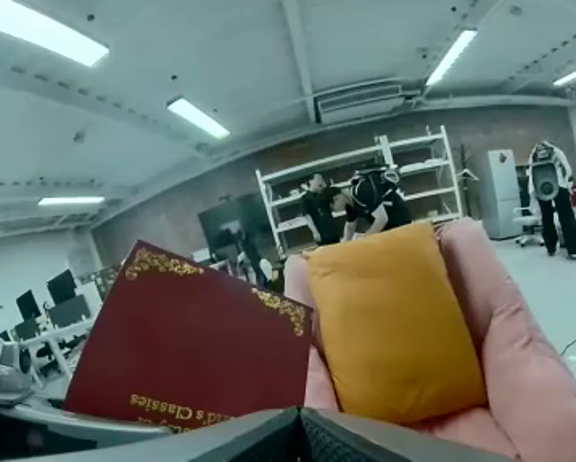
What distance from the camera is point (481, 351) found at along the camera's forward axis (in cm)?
43.5

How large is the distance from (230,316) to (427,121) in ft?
15.619

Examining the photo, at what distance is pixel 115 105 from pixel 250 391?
3.271 metres

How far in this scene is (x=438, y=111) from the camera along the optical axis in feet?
12.331

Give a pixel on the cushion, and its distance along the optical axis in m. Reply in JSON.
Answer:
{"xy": [391, 322], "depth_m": 0.494}

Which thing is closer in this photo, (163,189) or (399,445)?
(399,445)

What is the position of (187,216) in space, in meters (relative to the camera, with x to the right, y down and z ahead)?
(-1.902, -0.323, 4.568)

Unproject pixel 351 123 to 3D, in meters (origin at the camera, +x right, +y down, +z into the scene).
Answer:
(1.037, -1.855, 4.058)

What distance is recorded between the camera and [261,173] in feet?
14.194

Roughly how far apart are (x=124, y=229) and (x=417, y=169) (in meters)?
5.796

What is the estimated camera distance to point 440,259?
1.807ft

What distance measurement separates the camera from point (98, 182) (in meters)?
3.896

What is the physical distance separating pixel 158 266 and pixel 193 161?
488.5 centimetres

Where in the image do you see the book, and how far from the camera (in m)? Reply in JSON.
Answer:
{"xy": [192, 345], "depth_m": 0.149}

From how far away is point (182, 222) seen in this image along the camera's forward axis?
4582 millimetres

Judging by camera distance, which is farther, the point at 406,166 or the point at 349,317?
the point at 406,166

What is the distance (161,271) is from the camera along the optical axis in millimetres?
170

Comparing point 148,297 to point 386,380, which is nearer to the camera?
point 148,297

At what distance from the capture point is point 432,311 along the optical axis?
1.567 ft
